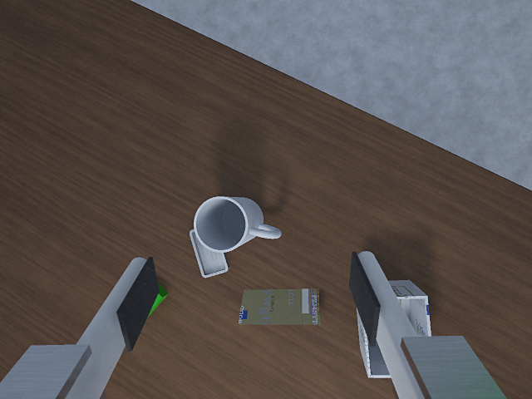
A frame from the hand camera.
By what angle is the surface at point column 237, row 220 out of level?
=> 0°
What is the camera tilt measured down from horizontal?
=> 81°
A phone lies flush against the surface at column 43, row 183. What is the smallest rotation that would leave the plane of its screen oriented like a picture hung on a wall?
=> 90°
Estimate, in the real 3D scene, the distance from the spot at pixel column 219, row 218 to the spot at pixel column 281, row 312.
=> 16.6 cm
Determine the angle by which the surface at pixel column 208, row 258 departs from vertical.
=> 90°
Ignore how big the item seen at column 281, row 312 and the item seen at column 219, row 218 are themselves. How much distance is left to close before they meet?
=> 7.6 cm
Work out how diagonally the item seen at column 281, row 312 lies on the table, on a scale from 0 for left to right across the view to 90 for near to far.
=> 3°
